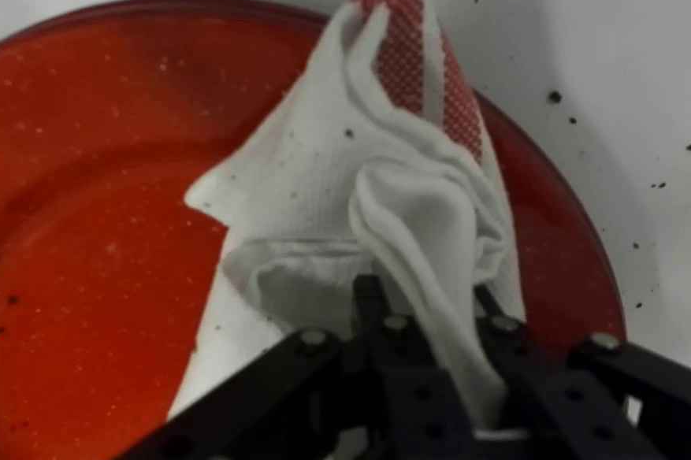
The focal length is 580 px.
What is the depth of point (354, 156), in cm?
14.5
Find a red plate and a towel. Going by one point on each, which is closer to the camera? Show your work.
Red plate: pixel (20, 254), depth ≈ 19.4 cm
Towel: pixel (357, 191), depth ≈ 14.1 cm
Compare the depths: 14.1 < 19.4
Closer to the camera: towel
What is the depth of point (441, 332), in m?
0.124
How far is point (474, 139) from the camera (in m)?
0.147
